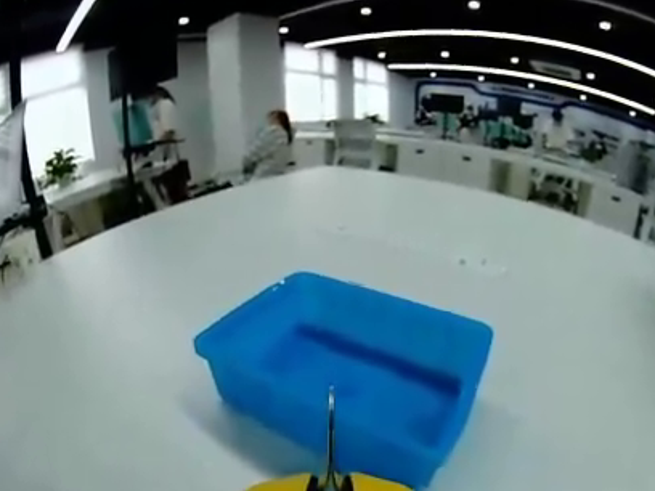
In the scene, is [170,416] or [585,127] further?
[585,127]

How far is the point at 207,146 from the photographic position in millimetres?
4502

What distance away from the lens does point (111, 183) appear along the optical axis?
1744 millimetres

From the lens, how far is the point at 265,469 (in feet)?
0.535

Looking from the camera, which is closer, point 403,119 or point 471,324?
point 471,324

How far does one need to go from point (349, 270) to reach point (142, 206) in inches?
87.42

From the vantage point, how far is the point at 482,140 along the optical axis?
4847 mm

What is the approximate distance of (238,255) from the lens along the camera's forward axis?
0.459 m

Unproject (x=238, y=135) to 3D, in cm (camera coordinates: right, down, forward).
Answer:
(-108.8, -140.8, 400.3)

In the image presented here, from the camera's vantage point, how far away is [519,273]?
0.402 metres

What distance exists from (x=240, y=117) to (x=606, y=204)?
12.555 ft

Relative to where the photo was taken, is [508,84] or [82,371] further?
[508,84]

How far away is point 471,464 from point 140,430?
222mm

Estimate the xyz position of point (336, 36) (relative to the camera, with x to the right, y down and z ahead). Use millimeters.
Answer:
(144, -3532, 4880)

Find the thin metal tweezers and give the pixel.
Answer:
[329, 421]

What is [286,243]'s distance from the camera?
49.9cm

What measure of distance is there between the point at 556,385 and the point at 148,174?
224.1cm

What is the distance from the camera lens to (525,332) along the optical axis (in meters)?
0.283
